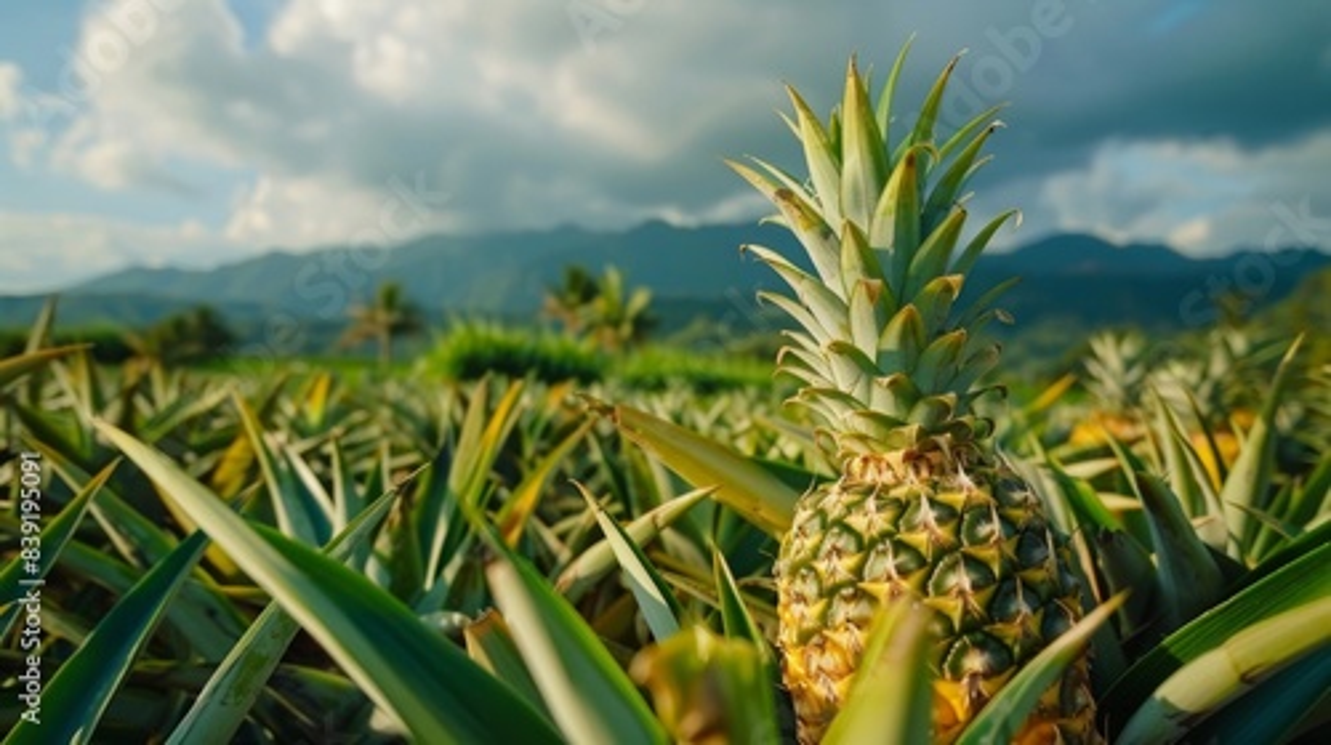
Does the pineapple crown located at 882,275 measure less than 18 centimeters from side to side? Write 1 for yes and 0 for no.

1

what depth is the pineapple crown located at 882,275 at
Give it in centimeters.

59.2 centimeters.

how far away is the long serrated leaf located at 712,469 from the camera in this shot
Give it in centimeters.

63.8 centimeters.

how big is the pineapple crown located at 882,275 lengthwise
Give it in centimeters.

17.2 centimeters.

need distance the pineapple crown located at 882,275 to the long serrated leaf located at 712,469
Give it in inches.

4.9 inches.

